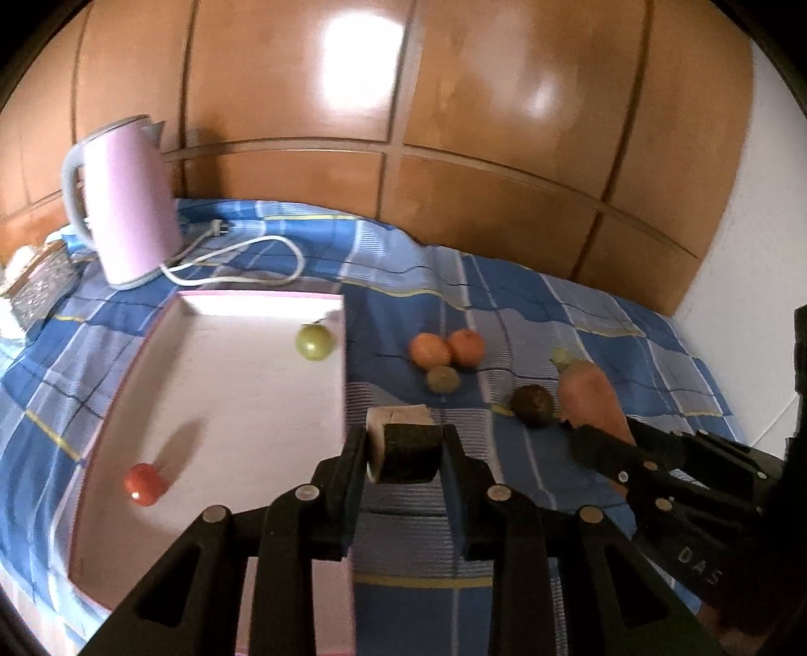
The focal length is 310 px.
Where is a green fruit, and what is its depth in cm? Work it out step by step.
Position in the image: (315, 340)
Edge pixels: (295, 342), (334, 342)
Size in the image = 334 - 295 = 39 px
True size ≈ 3.4 cm
Distance from the camera = focal length · true size / size in the image = 310 · 3.4 / 39 = 27.0 cm
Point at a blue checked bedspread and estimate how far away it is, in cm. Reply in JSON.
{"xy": [421, 600], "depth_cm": 14.3}
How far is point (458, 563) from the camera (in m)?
0.161
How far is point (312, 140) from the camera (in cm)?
39.1
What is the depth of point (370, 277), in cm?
39.4
